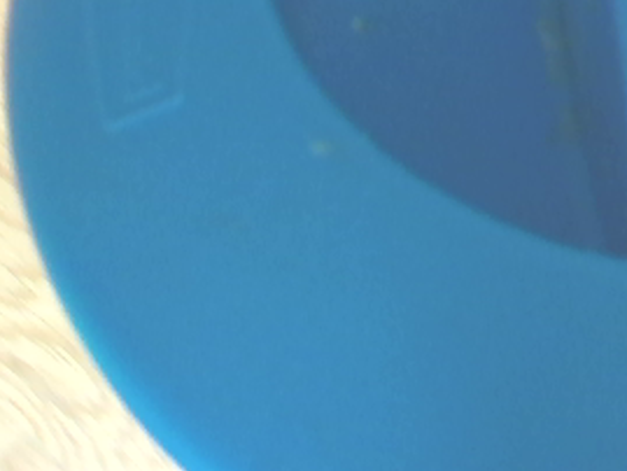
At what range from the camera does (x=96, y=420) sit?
35.7 centimetres

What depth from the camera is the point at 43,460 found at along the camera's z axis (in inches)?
14.13

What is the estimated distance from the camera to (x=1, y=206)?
13.59 inches

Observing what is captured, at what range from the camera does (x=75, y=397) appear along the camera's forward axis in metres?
0.36

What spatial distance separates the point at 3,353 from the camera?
353 mm

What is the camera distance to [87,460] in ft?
1.18
